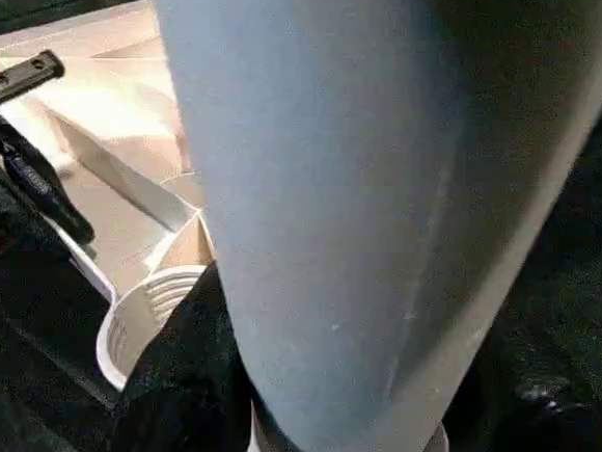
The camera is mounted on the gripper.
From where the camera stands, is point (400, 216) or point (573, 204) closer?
Point (400, 216).
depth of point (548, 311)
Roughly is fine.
About 22 centimeters.
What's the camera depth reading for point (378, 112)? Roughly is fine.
About 4 centimeters.
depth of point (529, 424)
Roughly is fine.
About 7 centimeters.
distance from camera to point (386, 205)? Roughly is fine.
About 4 centimeters.
